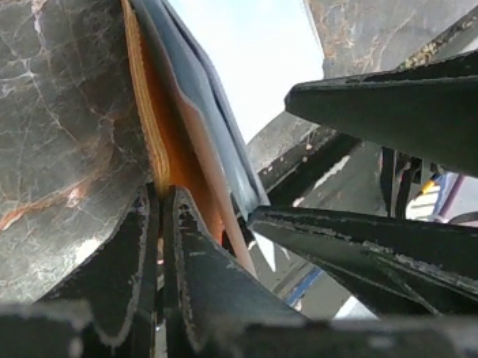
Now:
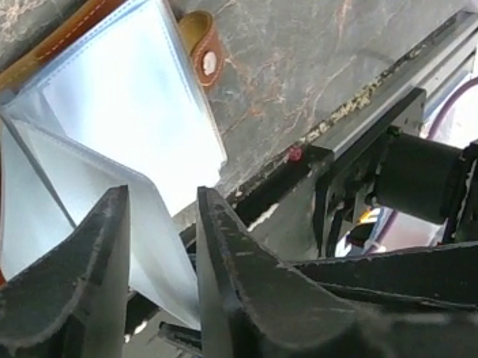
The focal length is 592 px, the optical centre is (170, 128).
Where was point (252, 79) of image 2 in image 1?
[324, 18]
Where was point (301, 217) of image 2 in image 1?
[370, 175]
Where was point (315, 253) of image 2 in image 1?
[384, 213]
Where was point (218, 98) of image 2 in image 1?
hidden
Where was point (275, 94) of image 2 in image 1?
[345, 38]
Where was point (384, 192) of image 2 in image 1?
[450, 155]
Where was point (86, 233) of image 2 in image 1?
on the gripper
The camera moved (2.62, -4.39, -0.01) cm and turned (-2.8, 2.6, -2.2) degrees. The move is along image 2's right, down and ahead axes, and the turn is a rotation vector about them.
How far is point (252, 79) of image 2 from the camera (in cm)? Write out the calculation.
In image 1: (324, 18)
Lens distortion: small
Corrected for the turn = (324, 18) rotated by (2.8, -2.6, 2.2) degrees = (302, -5)
Parallax in y = -5 − 79 = -84 px
Pixels from centre = -5 − 128 = -133 px
Depth = (focal length × move down − pixels from centre × move ahead) / parallax = (592 × (-4.39) − (-133) × (-0.01)) / (-84) = (-2598.88 − 1.33) / (-84) = -2600.21 / (-84) = 31.0 cm
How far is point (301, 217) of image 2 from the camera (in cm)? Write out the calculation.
In image 1: (370, 175)
Lens distortion: small
Corrected for the turn = (370, 175) rotated by (2.8, -2.6, 2.2) degrees = (339, 153)
Parallax in y = 153 − 217 = -64 px
Pixels from centre = 153 − 128 = 25 px
Depth = (focal length × move down − pixels from centre × move ahead) / parallax = (592 × (-4.39) − 25 × (-0.01)) / (-64) = (-2598.88 − (-0.25)) / (-64) = -2598.63 / (-64) = 40.6 cm
